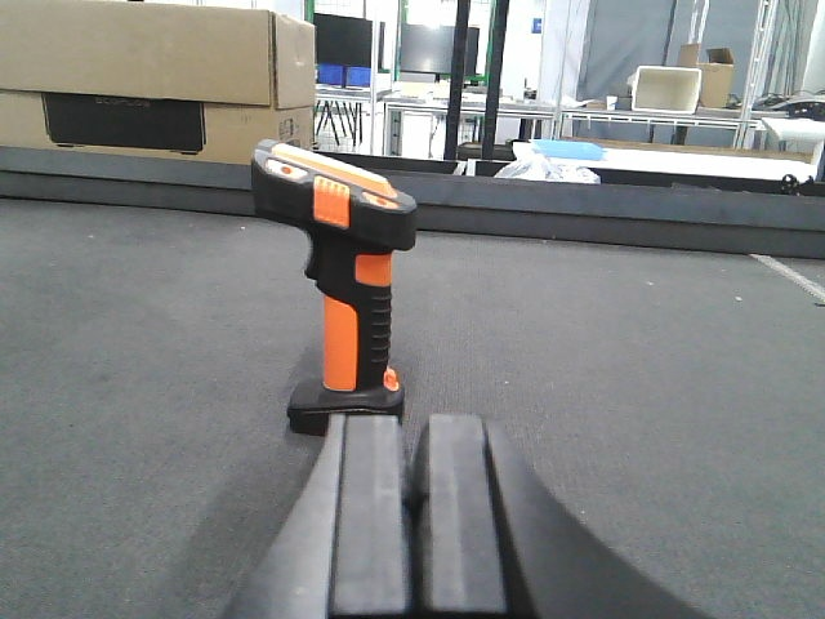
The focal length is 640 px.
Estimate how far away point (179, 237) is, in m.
0.84
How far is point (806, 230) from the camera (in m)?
0.89
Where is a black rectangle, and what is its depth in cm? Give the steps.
Location: (79, 119)
Edges: (45, 117), (202, 127)
Apparent size = √((202 − 45)² + (127 − 117)²) = 157 px
Real size ≈ 23.8 cm
Distance from the camera = focal length × real size / apparent size = 640 × 23.8 / 157 = 97.0 cm
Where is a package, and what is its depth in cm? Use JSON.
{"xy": [124, 78], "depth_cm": 94.3}
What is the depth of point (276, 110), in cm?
96.3
